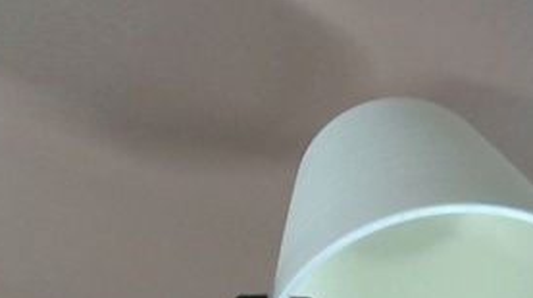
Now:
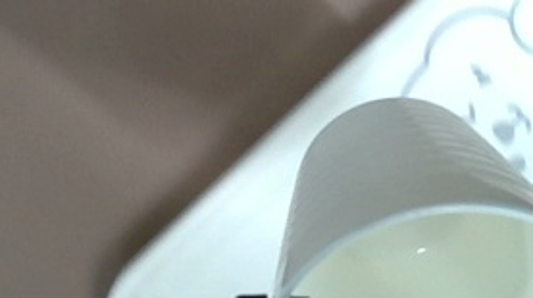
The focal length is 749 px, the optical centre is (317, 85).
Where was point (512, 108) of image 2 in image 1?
out of view
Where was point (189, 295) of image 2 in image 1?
out of view
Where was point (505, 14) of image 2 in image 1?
out of view
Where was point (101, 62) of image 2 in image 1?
out of view
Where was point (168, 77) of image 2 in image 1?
out of view
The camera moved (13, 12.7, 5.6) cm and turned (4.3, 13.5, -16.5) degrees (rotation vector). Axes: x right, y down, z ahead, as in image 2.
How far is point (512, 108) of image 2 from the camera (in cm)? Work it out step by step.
In image 1: out of view, so can't triangulate
Estimated depth ≈ 29.0 cm
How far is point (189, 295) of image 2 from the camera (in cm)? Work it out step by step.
In image 1: out of view, so can't triangulate
Estimated depth ≈ 28.8 cm
